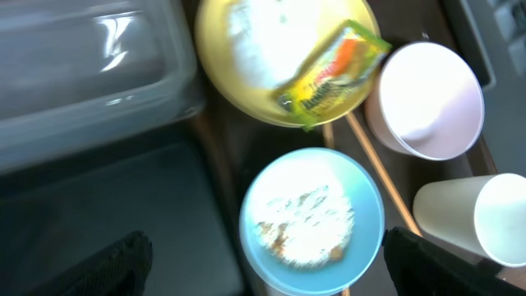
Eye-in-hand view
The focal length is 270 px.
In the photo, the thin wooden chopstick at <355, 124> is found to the right of the gripper.
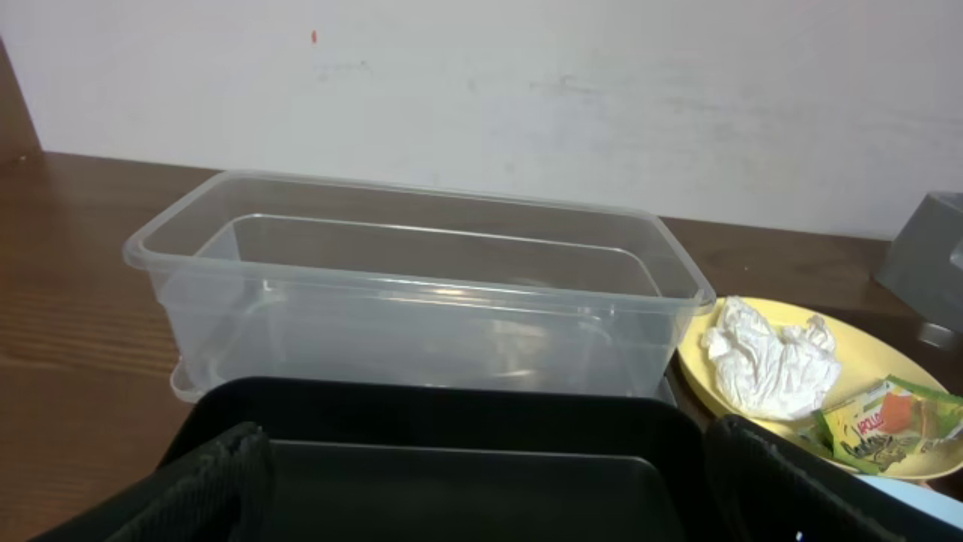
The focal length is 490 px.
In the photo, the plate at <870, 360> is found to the right of the gripper.
